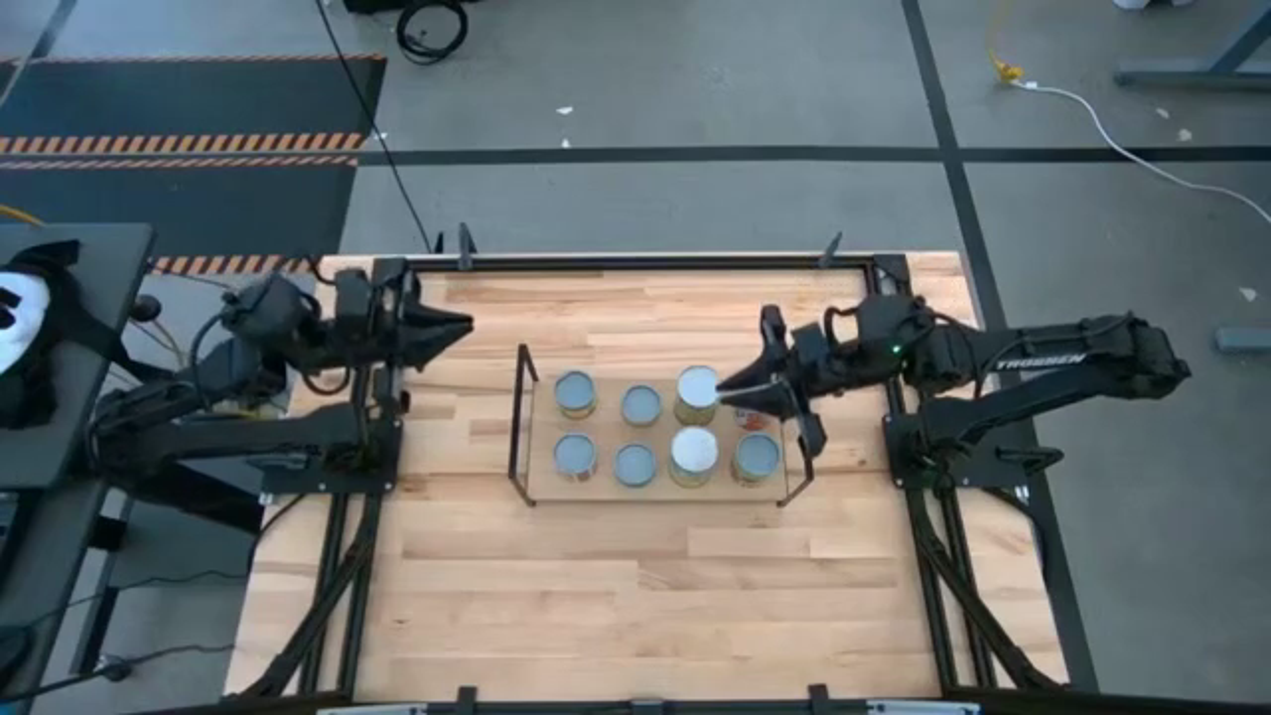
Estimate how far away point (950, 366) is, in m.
0.696
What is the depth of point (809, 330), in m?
0.670
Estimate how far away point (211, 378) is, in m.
0.689
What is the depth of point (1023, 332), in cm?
70.3
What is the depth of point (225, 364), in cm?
68.8
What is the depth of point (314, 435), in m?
0.891
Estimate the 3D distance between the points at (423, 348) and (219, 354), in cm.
22.6
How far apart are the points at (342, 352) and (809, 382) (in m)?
0.509
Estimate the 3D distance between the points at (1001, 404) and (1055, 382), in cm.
7.1
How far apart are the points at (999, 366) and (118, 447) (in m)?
1.016
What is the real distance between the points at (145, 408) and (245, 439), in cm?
15.8
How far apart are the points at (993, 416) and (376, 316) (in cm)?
79.4
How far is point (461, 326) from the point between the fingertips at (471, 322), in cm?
1.3
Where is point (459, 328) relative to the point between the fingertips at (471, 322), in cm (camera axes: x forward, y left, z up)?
-1.0, 1.0, -0.7
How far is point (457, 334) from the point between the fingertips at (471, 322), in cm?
2.0
